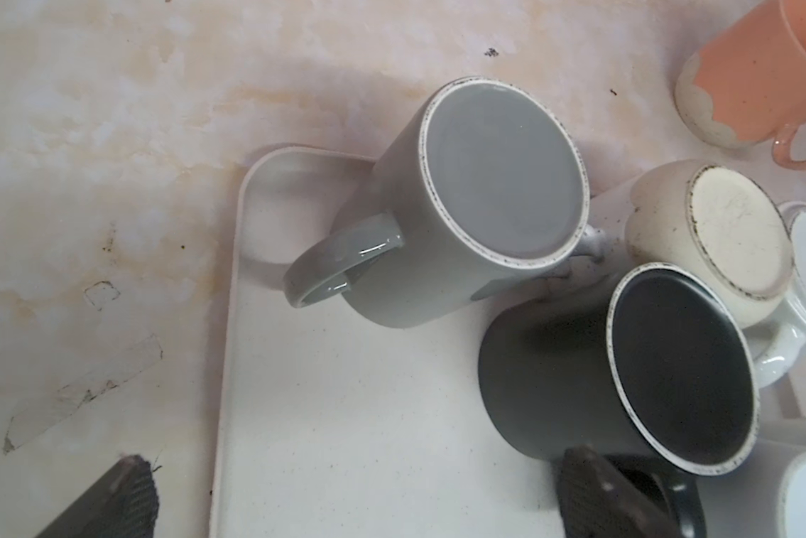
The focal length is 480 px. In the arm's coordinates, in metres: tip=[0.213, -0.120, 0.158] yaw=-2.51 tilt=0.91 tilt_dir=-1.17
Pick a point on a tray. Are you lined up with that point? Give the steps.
Tray: at (386, 536)
Going straight down, the gripper lands at: (260, 460)
Gap right in the image ≈ 0.063 m
Gap up in the image ≈ -0.032 m
Image right, in the arm's axes = (cos(yaw), sin(yaw)) = (cos(-2.51), sin(-2.51)) = (-0.807, -0.590)
Image up, in the arm's axes = (-sin(yaw), cos(yaw)) = (0.590, -0.807)
Move = gap right * image right + gap up * image up = 0.063 * (-0.807, -0.590) + (-0.032) * (0.590, -0.807) = (-0.070, -0.011) m
New position = tip + move = (0.213, -0.120) + (-0.070, -0.011) = (0.143, -0.131) m
Distance to move = sqrt((-0.070)^2 + (-0.011)^2) = 0.071 m
Lined up (within 0.02 m)? 0.071 >= 0.02, so no
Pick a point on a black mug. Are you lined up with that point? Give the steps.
Black mug: at (623, 373)
Going straight down, the gripper lands at: (260, 460)
Gap right in the image ≈ 0.129 m
Gap up in the image ≈ 0.029 m
Image right, in the arm's axes = (cos(yaw), sin(yaw)) = (cos(-2.51), sin(-2.51)) = (-0.807, -0.590)
Image up, in the arm's axes = (-sin(yaw), cos(yaw)) = (0.590, -0.807)
Move = gap right * image right + gap up * image up = 0.129 * (-0.807, -0.590) + 0.029 * (0.590, -0.807) = (-0.087, -0.100) m
New position = tip + move = (0.213, -0.120) + (-0.087, -0.100) = (0.126, -0.220) m
Distance to move = sqrt((-0.087)^2 + (-0.100)^2) = 0.133 m
Lined up (within 0.02 m)? 0.133 >= 0.02, so no
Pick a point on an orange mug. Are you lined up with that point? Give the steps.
Orange mug: at (784, 65)
Going straight down, the gripper lands at: (260, 460)
Gap right in the image ≈ 0.339 m
Gap up in the image ≈ 0.229 m
Image right, in the arm's axes = (cos(yaw), sin(yaw)) = (cos(-2.51), sin(-2.51)) = (-0.807, -0.590)
Image up, in the arm's axes = (-sin(yaw), cos(yaw)) = (0.590, -0.807)
Move = gap right * image right + gap up * image up = 0.339 * (-0.807, -0.590) + 0.229 * (0.590, -0.807) = (-0.138, -0.385) m
New position = tip + move = (0.213, -0.120) + (-0.138, -0.385) = (0.075, -0.505) m
Distance to move = sqrt((-0.138)^2 + (-0.385)^2) = 0.409 m
Lined up (within 0.02 m)? 0.409 >= 0.02, so no
